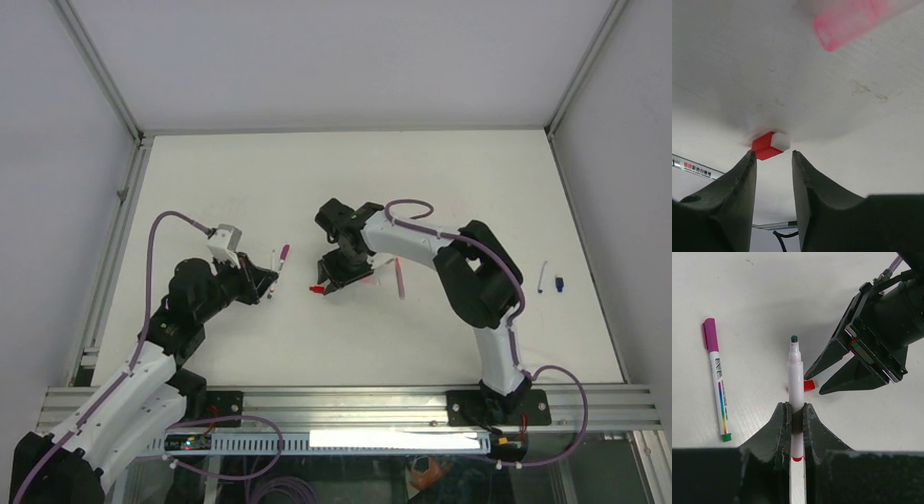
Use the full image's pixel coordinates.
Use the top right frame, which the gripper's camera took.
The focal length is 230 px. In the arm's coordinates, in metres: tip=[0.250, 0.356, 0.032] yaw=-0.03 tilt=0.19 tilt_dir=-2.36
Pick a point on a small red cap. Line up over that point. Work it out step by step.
Small red cap: pixel (767, 146)
Spot straight below the gripper: (776, 149)
Offset right in the image ~ -0.006 m
Offset up in the image ~ 0.002 m
Image right, in the arm's axes = (cos(yaw), sin(yaw)) = (cos(-0.03), sin(-0.03)) = (1.000, -0.030)
Image up, in the arm's axes = (-sin(yaw), cos(yaw)) = (0.030, 1.000)
Move = offset right * image right + offset up * image up = -0.006 * (1.000, -0.030) + 0.002 * (0.030, 1.000) = (-0.006, 0.002) m
Target = tip + move = (0.250, 0.356) + (-0.006, 0.002) = (0.244, 0.358) m
Distance to move = sqrt((-0.006)**2 + 0.002**2) = 0.006 m
Lined up already (within 0.02 m)? 0.006 < 0.02, so yes
